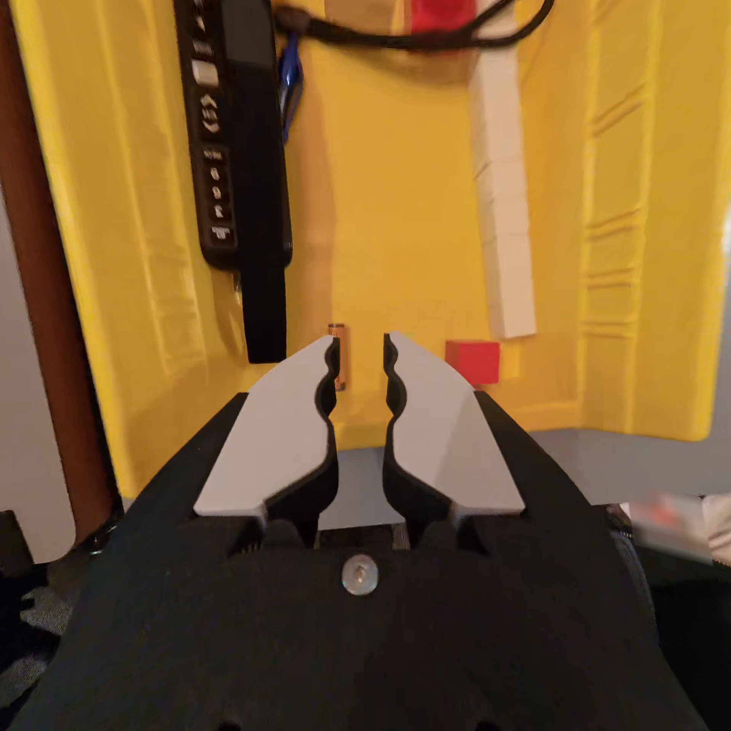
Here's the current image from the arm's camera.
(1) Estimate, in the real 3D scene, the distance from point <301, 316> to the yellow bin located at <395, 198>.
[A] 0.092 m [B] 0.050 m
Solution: A
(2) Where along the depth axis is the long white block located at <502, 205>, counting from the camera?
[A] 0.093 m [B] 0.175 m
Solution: B
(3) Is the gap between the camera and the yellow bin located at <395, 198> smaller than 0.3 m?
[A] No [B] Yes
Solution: B
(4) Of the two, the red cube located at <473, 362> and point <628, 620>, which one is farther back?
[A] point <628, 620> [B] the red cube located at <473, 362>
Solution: B
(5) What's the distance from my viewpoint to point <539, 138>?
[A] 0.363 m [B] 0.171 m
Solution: B
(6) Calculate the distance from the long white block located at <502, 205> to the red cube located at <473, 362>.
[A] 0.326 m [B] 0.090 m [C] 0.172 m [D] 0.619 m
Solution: B
